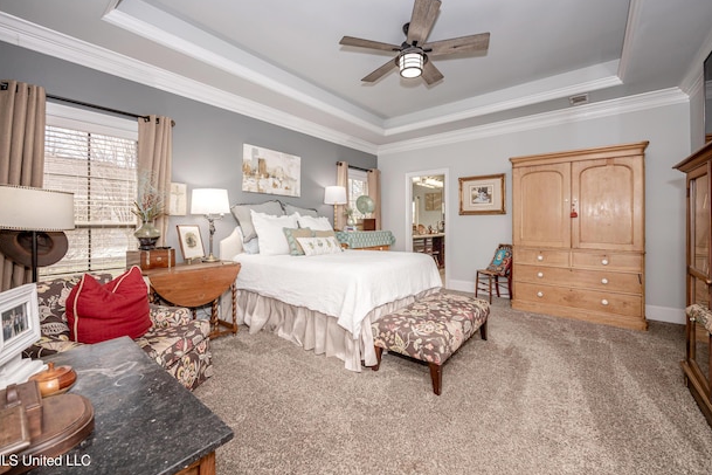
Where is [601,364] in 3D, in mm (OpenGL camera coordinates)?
(1855, -956, -2307)

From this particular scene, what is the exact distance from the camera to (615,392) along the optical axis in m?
1.93

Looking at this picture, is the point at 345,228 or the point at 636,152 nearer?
the point at 636,152

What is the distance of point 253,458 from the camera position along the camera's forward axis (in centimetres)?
146

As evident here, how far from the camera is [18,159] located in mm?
2201

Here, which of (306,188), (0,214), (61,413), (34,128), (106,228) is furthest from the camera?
(306,188)

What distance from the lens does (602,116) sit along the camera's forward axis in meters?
3.66

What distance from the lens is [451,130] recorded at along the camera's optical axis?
469 centimetres

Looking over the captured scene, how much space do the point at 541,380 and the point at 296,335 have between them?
1928mm

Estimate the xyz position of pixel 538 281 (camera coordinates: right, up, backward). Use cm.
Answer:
(217, -52, -363)

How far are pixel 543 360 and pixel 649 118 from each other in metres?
3.14

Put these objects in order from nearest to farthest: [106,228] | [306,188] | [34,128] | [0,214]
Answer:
[0,214]
[34,128]
[106,228]
[306,188]

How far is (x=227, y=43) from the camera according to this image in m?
2.94

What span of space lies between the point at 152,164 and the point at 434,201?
27.1 ft

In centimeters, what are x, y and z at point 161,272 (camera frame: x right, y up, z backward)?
(-154, -27, -250)

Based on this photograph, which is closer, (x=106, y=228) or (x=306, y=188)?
(x=106, y=228)

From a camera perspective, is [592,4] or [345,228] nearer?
[592,4]

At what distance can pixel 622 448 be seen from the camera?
1.48 metres

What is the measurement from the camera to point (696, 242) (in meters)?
1.90

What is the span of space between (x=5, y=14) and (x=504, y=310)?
5.12 m

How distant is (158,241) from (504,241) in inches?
167

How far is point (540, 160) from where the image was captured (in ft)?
11.9

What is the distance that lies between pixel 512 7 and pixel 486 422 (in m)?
2.98
